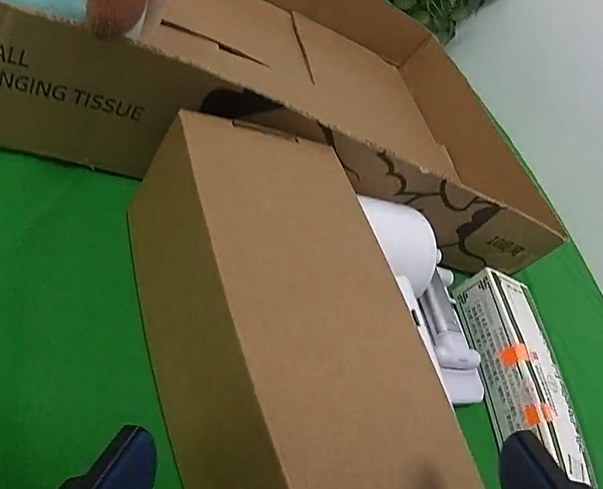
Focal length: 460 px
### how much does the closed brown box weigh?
i can't tell its weight from a photo.

### Where along the depth axis is the long brown box at pixel (x=322, y=382), counting from the camera?
Approx. 0.126 m

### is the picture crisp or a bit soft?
it's a bit soft, with fine details like the small print looking blurry.

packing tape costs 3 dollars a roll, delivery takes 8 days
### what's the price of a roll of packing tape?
a roll of packing tape costs 3 dollars.

### What's the distance to the point at (x=31, y=166) from the camera position?
Approx. 0.178 m

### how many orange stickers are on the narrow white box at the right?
there are two orange stickers on it.

